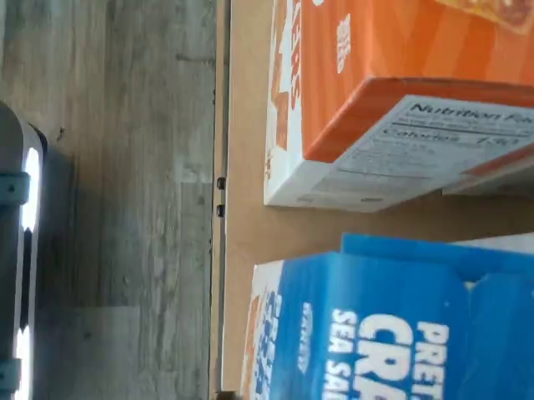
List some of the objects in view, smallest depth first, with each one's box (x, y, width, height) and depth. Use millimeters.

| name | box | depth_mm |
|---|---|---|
| orange cracker box | [264, 0, 270, 212] | 128 |
| black device with lights | [0, 102, 47, 298] | 684 |

